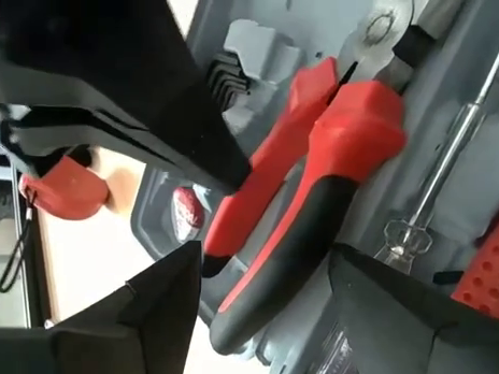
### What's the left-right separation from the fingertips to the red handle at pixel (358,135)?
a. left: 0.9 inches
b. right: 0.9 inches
b

